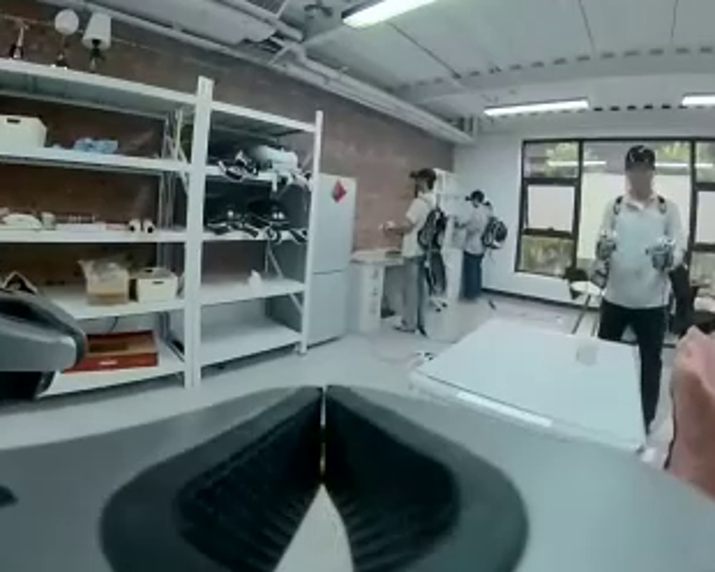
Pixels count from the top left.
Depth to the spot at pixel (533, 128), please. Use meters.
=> 4.74
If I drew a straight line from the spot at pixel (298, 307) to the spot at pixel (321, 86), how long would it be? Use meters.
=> 2.10
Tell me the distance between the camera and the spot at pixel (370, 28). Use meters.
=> 2.46
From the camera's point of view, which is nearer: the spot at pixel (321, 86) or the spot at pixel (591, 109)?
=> spot at pixel (321, 86)
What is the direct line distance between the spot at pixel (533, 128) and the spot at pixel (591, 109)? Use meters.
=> 0.91
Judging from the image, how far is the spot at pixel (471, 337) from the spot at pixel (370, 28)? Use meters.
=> 2.65
